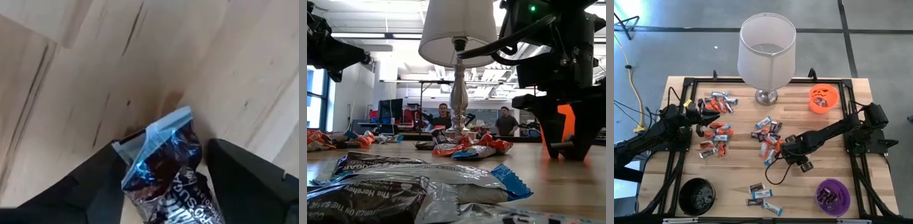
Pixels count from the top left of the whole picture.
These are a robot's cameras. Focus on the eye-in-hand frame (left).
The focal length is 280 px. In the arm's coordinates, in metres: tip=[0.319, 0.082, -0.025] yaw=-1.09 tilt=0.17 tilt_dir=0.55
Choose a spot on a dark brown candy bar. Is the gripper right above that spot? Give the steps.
Dark brown candy bar: at (169, 191)
Spot straight below the gripper: (172, 149)
Offset right in the image ~ -0.003 m
Offset up in the image ~ -0.005 m
Image right, in the arm's axes = (cos(yaw), sin(yaw)) = (cos(-1.09), sin(-1.09)) = (0.462, -0.887)
Image up, in the arm's axes = (-sin(yaw), cos(yaw)) = (0.887, 0.462)
Move = offset right * image right + offset up * image up = -0.003 * (0.462, -0.887) + (-0.005) * (0.887, 0.462) = (-0.006, 0.000) m
Goal = tip + move = (0.319, 0.082) + (-0.006, 0.000) = (0.313, 0.082) m
Length of the move = sqrt((-0.006)**2 + 0.000**2) = 0.006 m
Lined up (within 0.02 m)? 0.006 < 0.02, so yes
